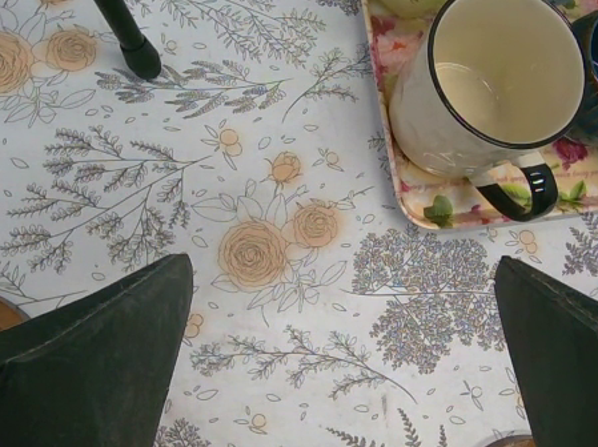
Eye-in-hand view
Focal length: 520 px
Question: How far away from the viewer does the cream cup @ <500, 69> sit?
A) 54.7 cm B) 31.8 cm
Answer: B) 31.8 cm

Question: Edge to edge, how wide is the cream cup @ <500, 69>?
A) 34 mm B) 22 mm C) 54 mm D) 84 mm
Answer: D) 84 mm

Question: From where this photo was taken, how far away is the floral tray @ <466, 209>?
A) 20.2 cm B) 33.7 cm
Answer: B) 33.7 cm

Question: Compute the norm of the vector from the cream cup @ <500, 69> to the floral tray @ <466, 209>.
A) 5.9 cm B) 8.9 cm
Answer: B) 8.9 cm

